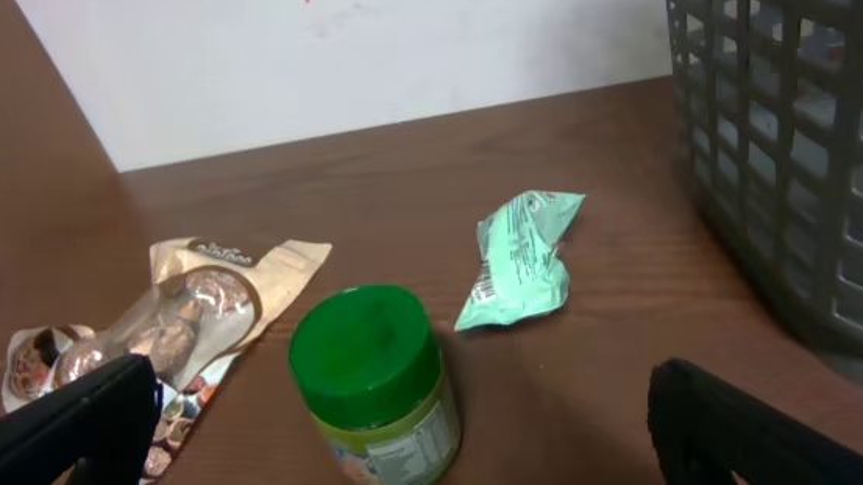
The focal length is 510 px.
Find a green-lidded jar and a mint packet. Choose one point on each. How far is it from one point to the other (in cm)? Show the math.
Green-lidded jar: pixel (369, 368), depth ≈ 21.2 cm
Mint packet: pixel (520, 287), depth ≈ 29.2 cm
Offset across the image ≈ 8.5 cm
Depth offset = 29.2 - 21.2 = 8.0 cm
Distance = sqrt(offset across the image^2 + depth offset^2) = sqrt(8.5^2 + 8.0^2) = 11.7 cm
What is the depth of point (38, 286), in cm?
51.3
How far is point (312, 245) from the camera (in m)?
0.45
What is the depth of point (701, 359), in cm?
26.8
